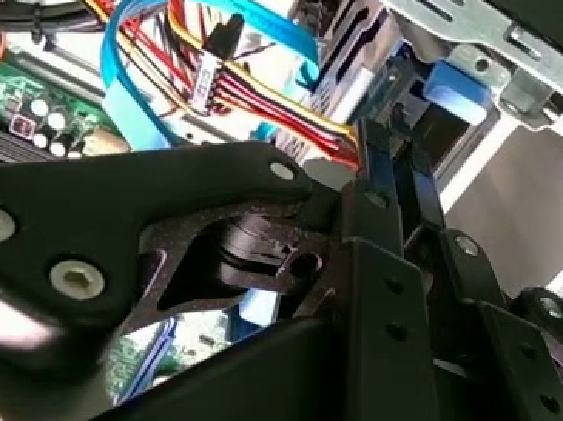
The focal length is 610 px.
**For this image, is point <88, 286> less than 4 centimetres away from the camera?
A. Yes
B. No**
B

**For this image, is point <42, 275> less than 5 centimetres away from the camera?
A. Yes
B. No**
B

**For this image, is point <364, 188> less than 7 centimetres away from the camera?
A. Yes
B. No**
B

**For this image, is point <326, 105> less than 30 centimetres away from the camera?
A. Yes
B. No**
A

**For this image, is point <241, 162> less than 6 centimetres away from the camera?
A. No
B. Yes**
A

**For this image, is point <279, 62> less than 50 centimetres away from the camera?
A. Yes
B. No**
A

